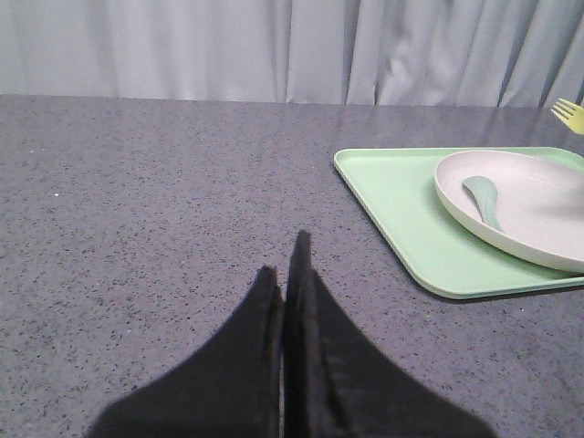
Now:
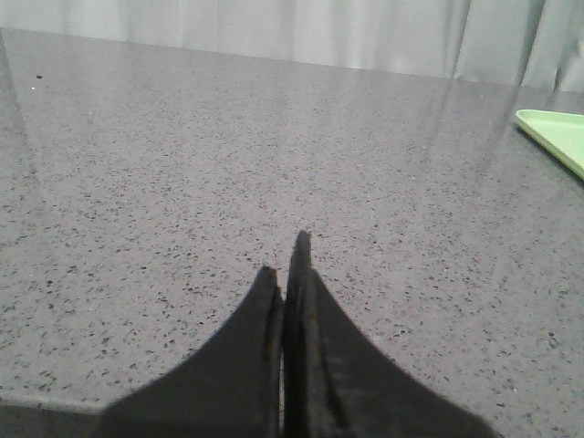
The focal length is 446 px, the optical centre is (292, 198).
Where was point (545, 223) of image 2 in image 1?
[349, 303]
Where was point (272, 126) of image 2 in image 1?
[91, 217]
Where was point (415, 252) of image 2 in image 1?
hidden
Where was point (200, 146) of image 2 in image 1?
[2, 273]
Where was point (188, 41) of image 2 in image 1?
out of view
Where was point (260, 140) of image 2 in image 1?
[75, 246]
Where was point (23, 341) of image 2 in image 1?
out of view
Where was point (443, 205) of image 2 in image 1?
hidden
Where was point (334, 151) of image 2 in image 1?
[159, 243]
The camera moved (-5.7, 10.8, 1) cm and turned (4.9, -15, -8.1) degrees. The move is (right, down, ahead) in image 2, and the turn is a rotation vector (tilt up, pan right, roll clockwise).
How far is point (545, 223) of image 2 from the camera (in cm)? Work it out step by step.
In image 1: (349, 303)
Lens distortion: small
Corrected for the turn = (349, 303) rotated by (-4.9, 15, 8.1) degrees = (457, 369)
Shift in y = 369 - 223 = 146 px
Pixels from centre = 369 - 198 = 171 px
Depth = (focal length × move down - pixels from centre × move ahead) / shift = (446 × 10.8 - 171 × 1) / 146 = (4816.8 - 171) / 146 = 4645.8 / 146 = 31.8 cm
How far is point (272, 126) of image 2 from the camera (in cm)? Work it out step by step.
In image 1: (91, 217)
Lens distortion: small
Corrected for the turn = (91, 217) rotated by (-4.9, 15, 8.1) degrees = (215, 234)
Shift in y = 234 - 126 = 108 px
Pixels from centre = 234 - 198 = 36 px
Depth = (focal length × move down - pixels from centre × move ahead) / shift = (446 × 10.8 - 36 × 1) / 108 = (4816.8 - 36) / 108 = 4780.8 / 108 = 44.3 cm
